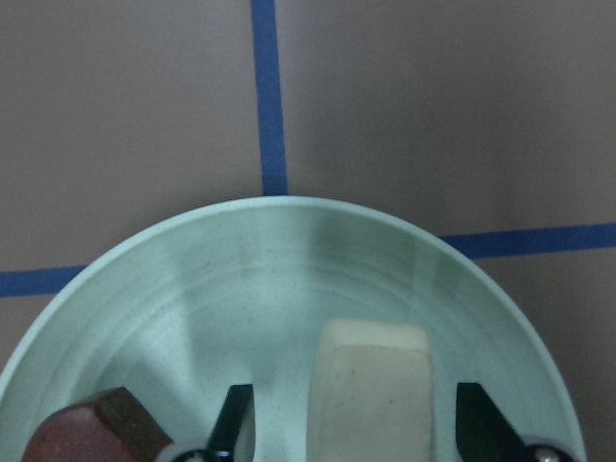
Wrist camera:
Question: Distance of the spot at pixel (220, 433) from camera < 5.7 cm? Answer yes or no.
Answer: no

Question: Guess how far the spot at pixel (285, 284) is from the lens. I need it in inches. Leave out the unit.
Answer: 7.6

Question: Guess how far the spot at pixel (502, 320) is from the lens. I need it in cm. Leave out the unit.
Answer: 17.3

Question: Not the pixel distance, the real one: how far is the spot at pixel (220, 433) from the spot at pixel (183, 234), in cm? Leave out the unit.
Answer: 7.7

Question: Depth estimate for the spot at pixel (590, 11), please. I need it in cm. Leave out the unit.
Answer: 20.1

